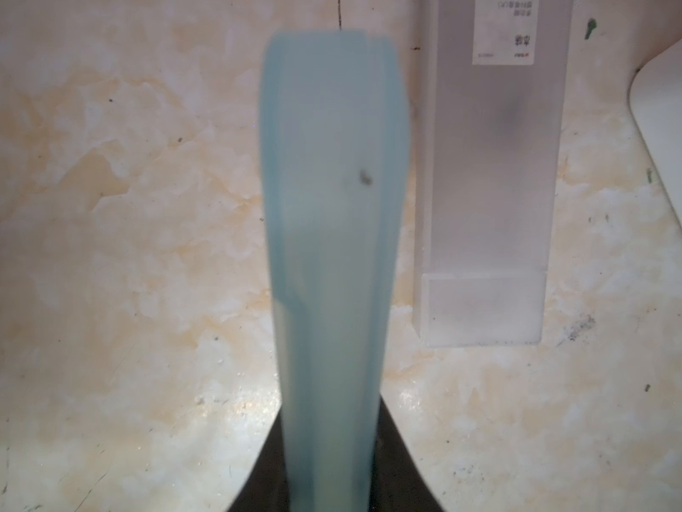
Relative to the camera, the spot at pixel <481, 470> sits at a depth of 215 millimeters.
The depth of the spot at pixel <10, 91> is 157 millimeters.
The distance of the spot at pixel <470, 408> from the spot at pixel <10, 91> is about 344 millimeters.
